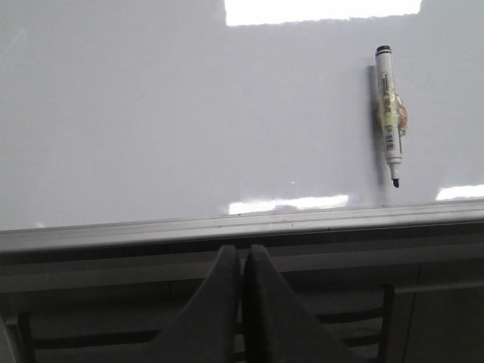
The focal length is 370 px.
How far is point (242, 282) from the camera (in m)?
0.101
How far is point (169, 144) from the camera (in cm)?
34.7
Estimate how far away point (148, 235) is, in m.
0.331
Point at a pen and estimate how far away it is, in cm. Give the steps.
Position in the image: (389, 100)
Edges: (384, 45), (397, 187)
Apparent size = sqrt((397 - 384)^2 + (187 - 45)^2) = 143 px
True size ≈ 13.7 cm
Distance = focal length * true size / apparent size = 370 * 13.7 / 143 = 35.4 cm
